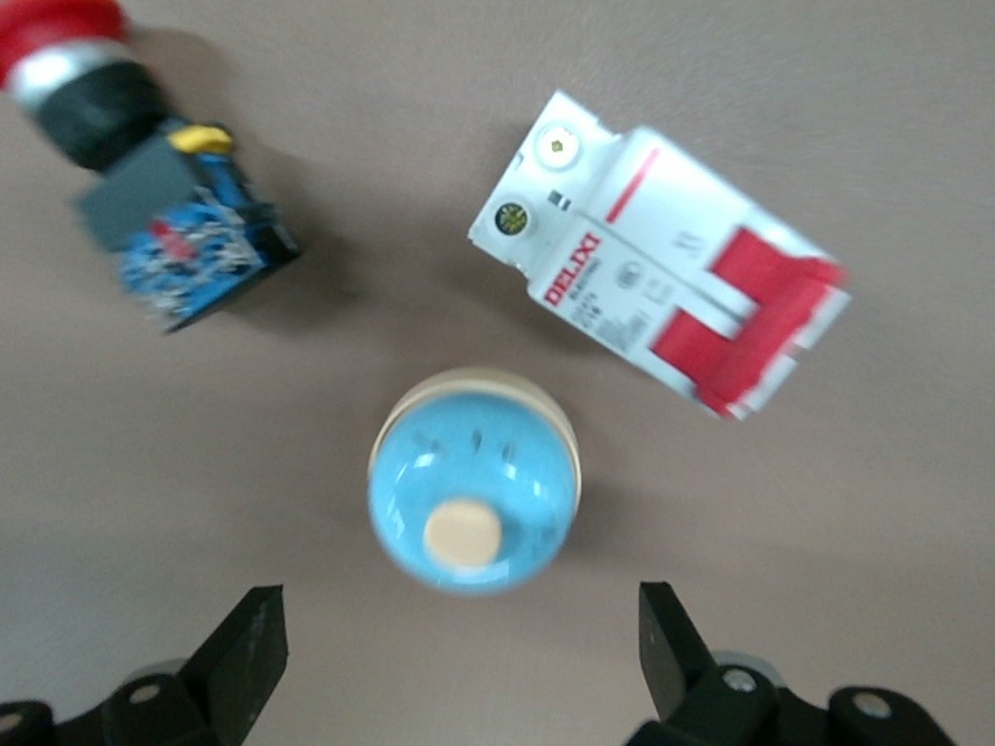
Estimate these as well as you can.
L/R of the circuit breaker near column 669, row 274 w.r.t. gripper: right
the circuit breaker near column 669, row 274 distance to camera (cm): 10.7
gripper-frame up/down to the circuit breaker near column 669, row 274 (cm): up: 8.4
